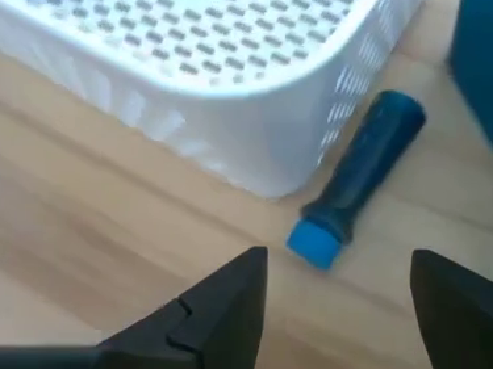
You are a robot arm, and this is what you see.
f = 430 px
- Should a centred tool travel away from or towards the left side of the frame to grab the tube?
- away from
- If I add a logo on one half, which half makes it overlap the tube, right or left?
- right
